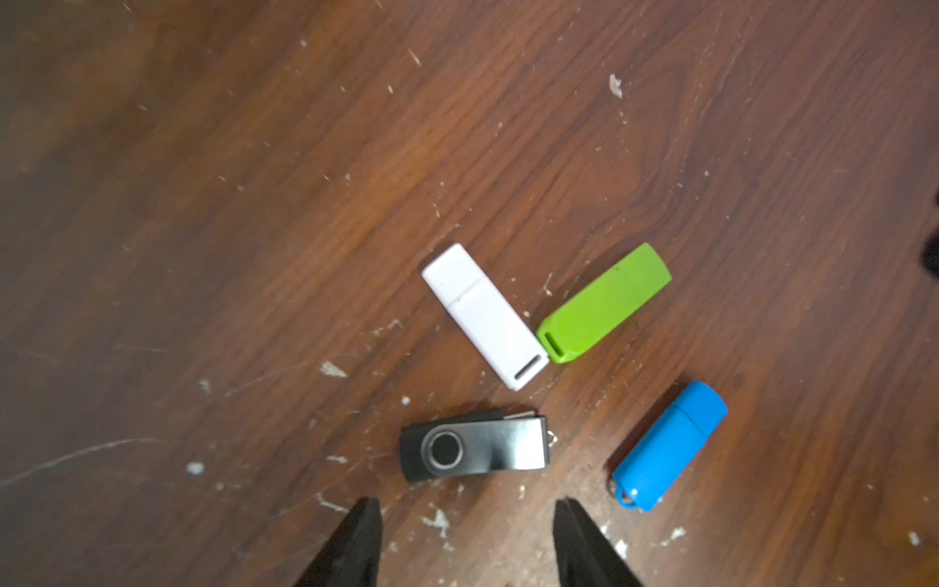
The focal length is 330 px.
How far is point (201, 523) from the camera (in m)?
0.113
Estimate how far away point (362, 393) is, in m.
0.122
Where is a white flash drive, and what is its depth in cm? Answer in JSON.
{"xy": [477, 306], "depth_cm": 12.3}
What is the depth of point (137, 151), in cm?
12.3
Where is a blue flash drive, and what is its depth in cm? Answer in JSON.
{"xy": [676, 437], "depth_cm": 12.6}
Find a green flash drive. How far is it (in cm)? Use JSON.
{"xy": [634, 280], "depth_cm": 13.1}
